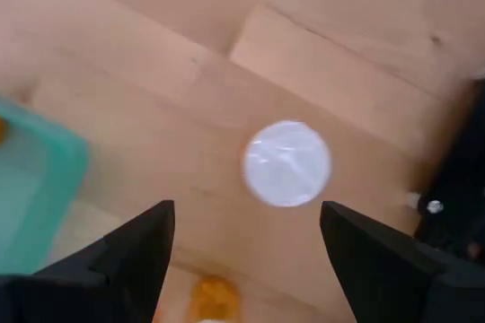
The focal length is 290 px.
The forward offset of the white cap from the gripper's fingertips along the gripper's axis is 2.1 inches.
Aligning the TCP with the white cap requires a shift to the right.
